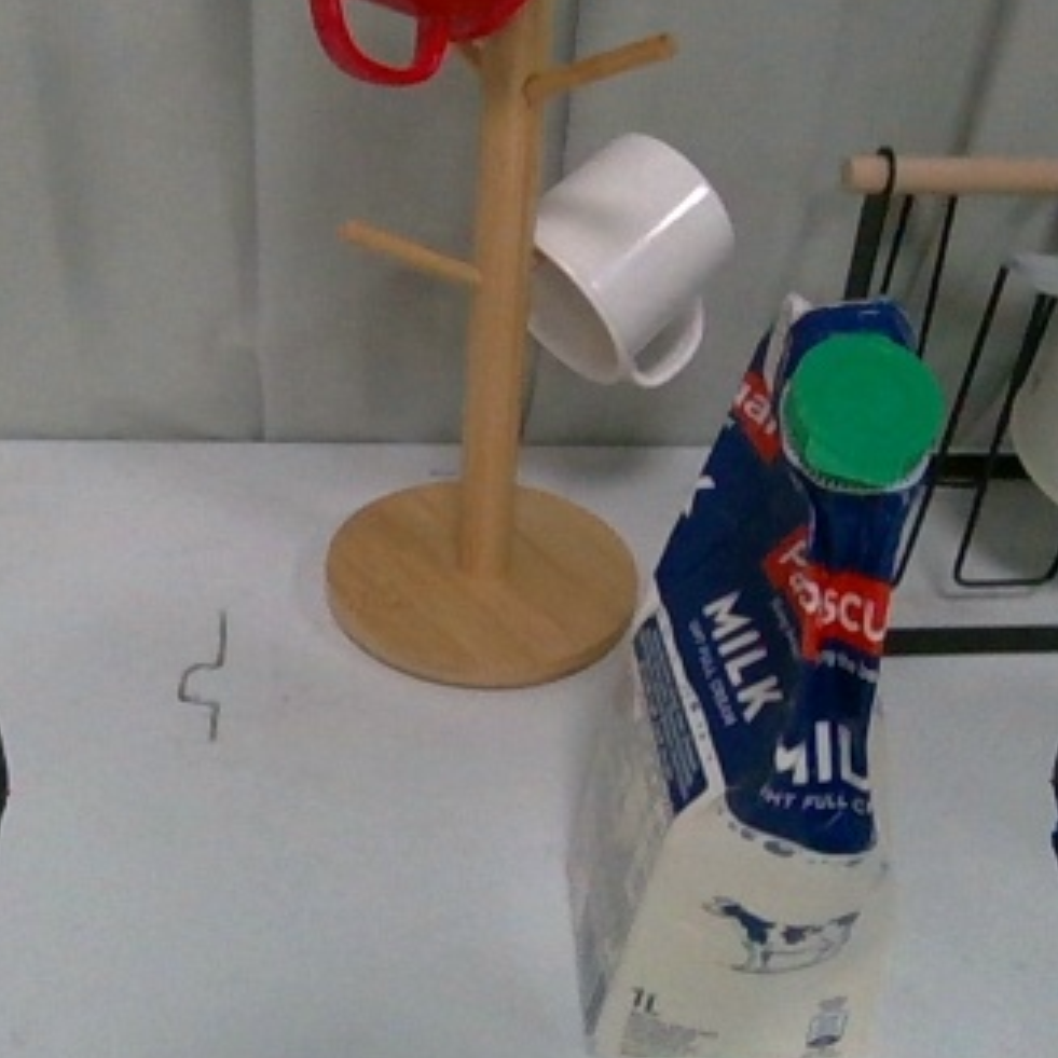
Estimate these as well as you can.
Looking at the green cap at <865, 399> and the white cup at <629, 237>, which would be longer if you measured them in real life? The white cup
Compared to the wooden mug tree, is the green cap at <865, 399> more to the left or to the right in this photo? Right
For the white cup to end up at the green cap at <865, 399>, does it shift right or left? Right
depth relative to the camera, the wooden mug tree vs the green cap at <865, 399>: farther or closer? Farther
Regarding the picture, is the green cap at <865, 399> down or up from the wooden mug tree? Up
In camera depth, does carrying the green cap at <865, 399> to the white cup take it farther from the lens or closer to the lens? Farther
